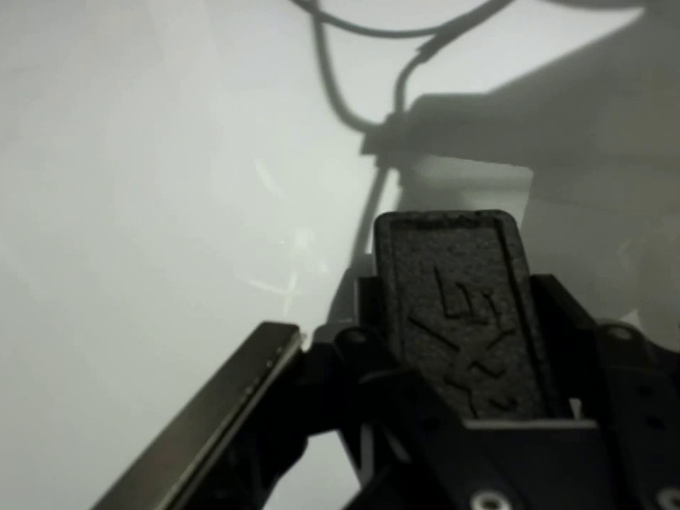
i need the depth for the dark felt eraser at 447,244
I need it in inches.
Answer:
6.5in
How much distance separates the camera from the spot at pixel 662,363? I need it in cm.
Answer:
11.9cm
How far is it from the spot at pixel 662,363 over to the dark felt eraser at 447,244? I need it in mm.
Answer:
69mm
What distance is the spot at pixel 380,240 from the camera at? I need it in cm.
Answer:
16.7cm
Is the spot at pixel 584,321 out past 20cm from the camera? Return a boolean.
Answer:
false
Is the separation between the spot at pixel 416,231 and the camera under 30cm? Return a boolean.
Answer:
true
